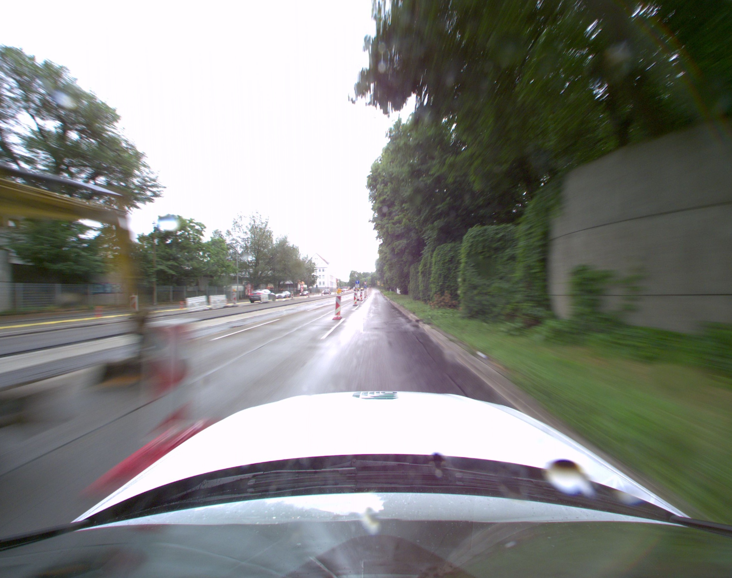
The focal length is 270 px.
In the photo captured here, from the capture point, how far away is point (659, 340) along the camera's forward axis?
15.7ft

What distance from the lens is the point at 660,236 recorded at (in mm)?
5166

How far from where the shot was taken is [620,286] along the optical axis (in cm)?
567

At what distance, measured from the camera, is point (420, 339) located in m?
8.14

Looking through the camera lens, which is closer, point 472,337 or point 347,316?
point 472,337

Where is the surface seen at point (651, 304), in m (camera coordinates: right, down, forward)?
(5.40, 0.32, 5.27)

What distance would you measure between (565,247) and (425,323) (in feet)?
17.2

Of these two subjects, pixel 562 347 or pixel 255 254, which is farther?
pixel 255 254

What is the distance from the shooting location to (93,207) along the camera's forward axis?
3668mm

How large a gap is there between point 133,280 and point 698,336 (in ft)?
29.2

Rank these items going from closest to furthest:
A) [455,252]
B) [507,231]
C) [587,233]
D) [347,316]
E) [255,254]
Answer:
[587,233], [507,231], [347,316], [455,252], [255,254]

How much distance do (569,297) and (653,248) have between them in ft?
6.28

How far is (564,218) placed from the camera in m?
6.90

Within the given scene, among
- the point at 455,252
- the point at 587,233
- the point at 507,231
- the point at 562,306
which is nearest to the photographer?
the point at 587,233

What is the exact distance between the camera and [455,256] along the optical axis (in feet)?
58.0

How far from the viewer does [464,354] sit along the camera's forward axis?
5.80 meters

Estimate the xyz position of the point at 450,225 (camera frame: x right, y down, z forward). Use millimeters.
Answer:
(5450, -4197, 18797)

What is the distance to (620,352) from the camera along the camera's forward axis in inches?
191

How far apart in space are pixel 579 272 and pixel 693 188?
224 centimetres

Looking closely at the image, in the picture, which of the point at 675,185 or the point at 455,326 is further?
the point at 455,326

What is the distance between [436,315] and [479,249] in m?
3.71

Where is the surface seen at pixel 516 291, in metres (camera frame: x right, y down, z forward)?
(4.61, 0.12, 8.69)

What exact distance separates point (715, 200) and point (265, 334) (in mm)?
11182
